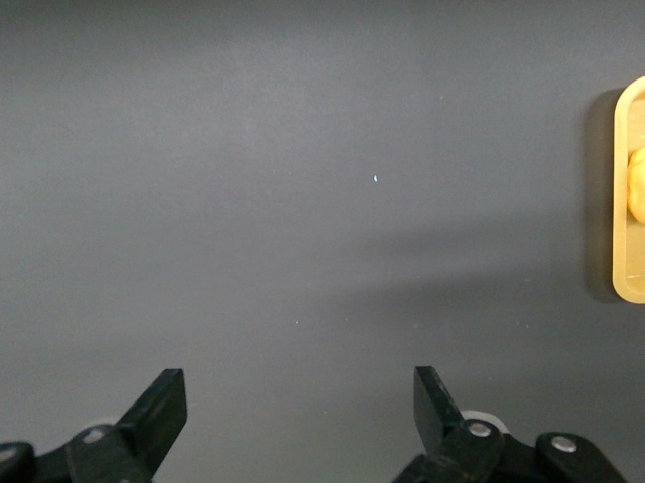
| excess range of the spot at pixel column 609, row 366 relative to the tray @ column 623, row 191 | 3.0 in |
| range to the spot at pixel column 578, row 59 | 17.4 in |
| the spot at pixel column 217, row 91 depth (from camera) | 18.7 in |
| the spot at pixel column 284, row 205 depth from viewpoint | 19.8 in |
